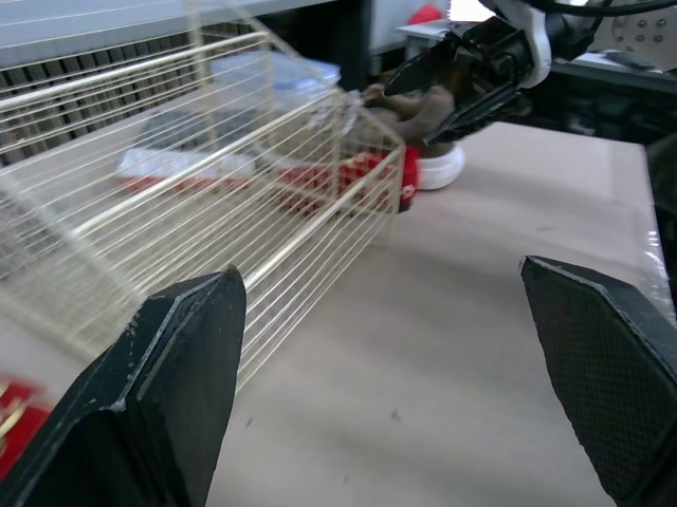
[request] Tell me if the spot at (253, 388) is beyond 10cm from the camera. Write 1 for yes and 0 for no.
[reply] 1
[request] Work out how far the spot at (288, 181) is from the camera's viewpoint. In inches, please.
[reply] 18.4
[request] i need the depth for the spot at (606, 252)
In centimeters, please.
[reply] 41.5
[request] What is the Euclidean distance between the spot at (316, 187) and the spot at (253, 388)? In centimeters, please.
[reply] 23.1
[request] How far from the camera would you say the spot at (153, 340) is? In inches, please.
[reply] 2.5
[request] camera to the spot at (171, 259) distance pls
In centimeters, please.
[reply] 38.3
